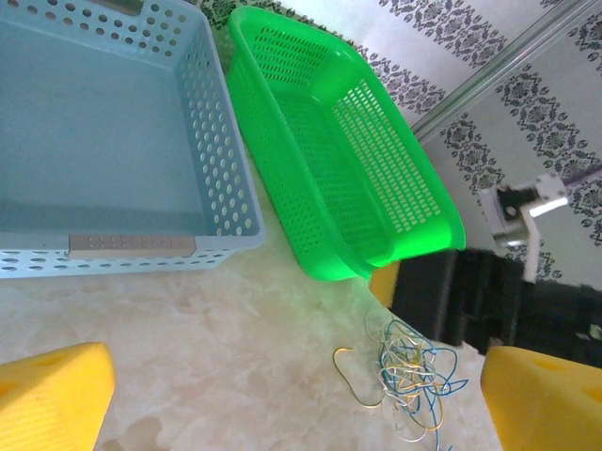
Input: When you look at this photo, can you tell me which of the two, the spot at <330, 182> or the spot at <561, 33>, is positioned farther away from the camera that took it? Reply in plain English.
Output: When the spot at <330, 182> and the spot at <561, 33> are compared by camera distance, the farther is the spot at <561, 33>.
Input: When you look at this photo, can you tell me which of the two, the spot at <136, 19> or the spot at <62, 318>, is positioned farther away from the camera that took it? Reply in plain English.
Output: When the spot at <136, 19> and the spot at <62, 318> are compared by camera distance, the farther is the spot at <136, 19>.
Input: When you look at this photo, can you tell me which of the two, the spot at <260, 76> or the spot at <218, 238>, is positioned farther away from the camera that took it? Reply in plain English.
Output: When the spot at <260, 76> and the spot at <218, 238> are compared by camera distance, the farther is the spot at <260, 76>.
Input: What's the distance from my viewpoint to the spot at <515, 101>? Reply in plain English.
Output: Looking through the camera, the spot at <515, 101> is about 692 mm away.
